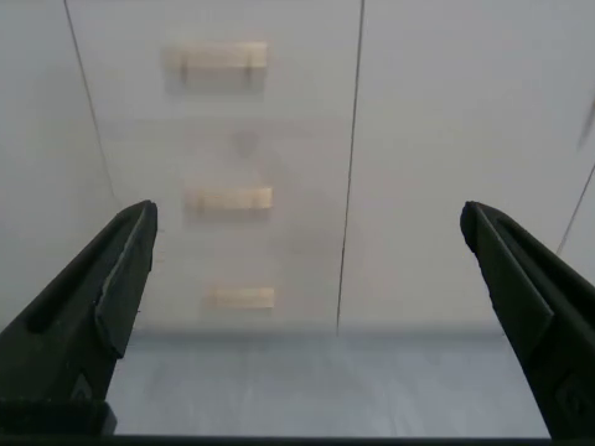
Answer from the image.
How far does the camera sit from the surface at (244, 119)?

It's 63.9 centimetres away.

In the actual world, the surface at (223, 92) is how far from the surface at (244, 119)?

Around 5.2 centimetres.

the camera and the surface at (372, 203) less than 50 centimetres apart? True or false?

false

